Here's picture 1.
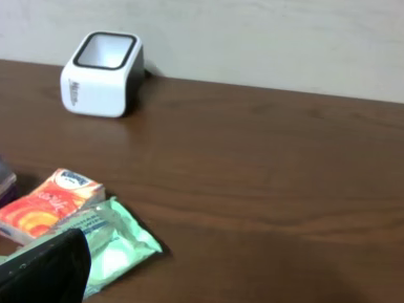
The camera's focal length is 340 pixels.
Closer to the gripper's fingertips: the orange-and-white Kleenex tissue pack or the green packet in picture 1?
the green packet
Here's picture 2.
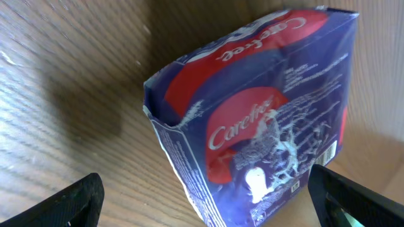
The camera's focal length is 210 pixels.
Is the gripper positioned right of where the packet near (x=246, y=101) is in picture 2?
nope
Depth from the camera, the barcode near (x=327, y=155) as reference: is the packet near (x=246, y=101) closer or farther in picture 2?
closer
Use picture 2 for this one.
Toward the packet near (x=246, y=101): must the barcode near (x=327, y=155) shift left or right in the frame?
left
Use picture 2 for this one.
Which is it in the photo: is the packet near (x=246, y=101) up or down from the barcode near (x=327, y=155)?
up
